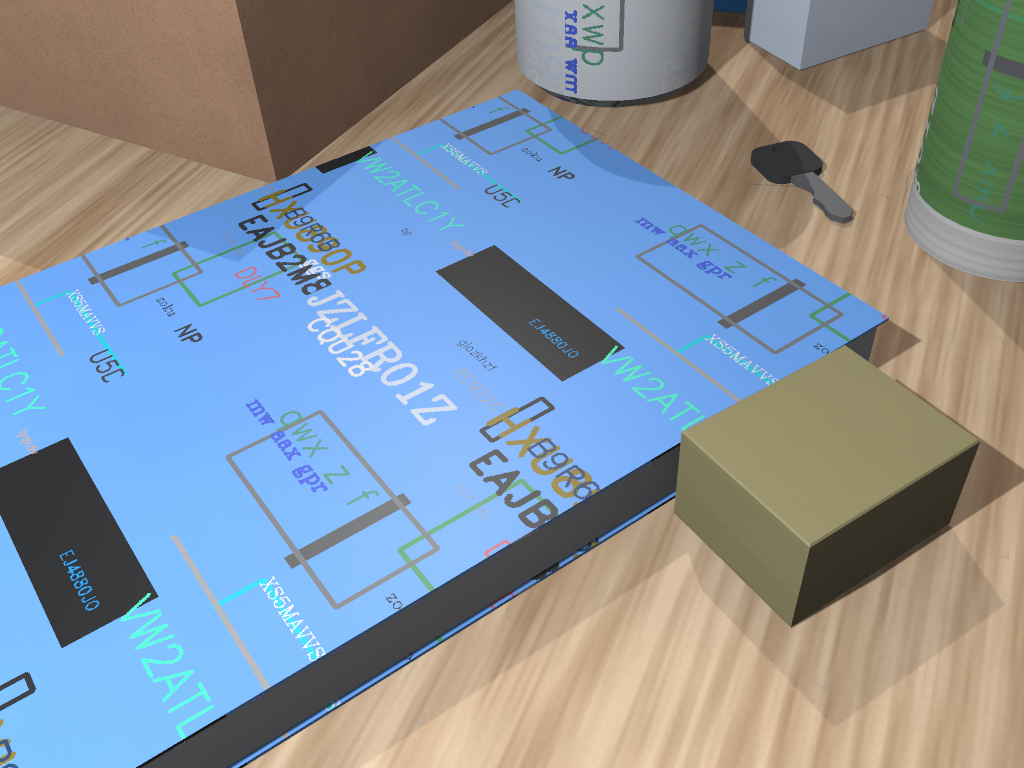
Operator: Which one is more distant from the lens: the key at <801, 174> or the block at <820, 480>? Tell me briefly.
Robot: The key lies farther out.
Operator: Tell me the distance from the camera to the spot at <113, 746>. Give it in mm. Tell me briefly.
Robot: The spot at <113, 746> sits about 194 mm away.
Operator: How far is the block at <820, 480> to the key at <801, 174>? Give it in mm. Tell me briefly.
Robot: roughly 168 mm
Operator: How much distance separates the camera from the spot at <843, 629>? Give it in mm. Tell me briefly.
Robot: Approximately 228 mm.
Operator: 200 mm — is the spot at <75, 111> closer than that to the camera? (yes/no)
Robot: no
Operator: Please estimate how far the spot at <888, 115> lies from the spot at <113, 746>. Give it in mm. Tell me briefly.
Robot: Roughly 337 mm in a straight line.
